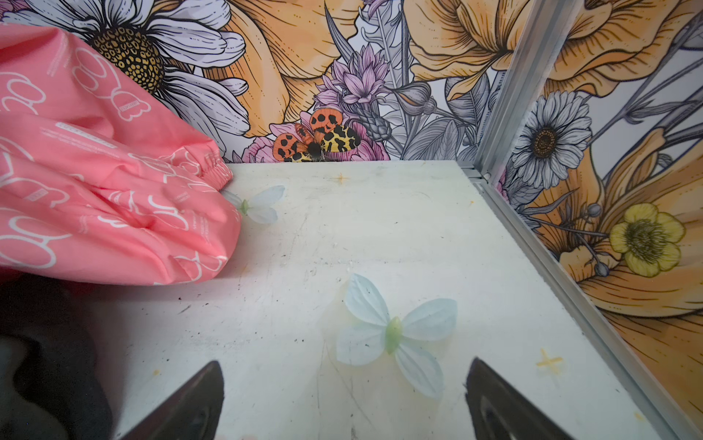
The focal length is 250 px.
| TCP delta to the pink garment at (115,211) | Left 16.6 cm, up 1.9 cm, forward 10.8 cm. |
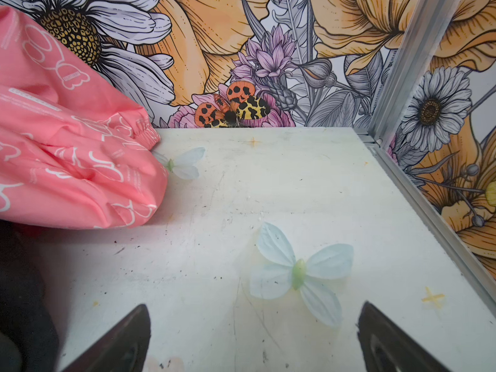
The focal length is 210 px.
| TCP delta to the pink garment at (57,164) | Left 16.5 cm, up 2.8 cm, forward 11.1 cm. |
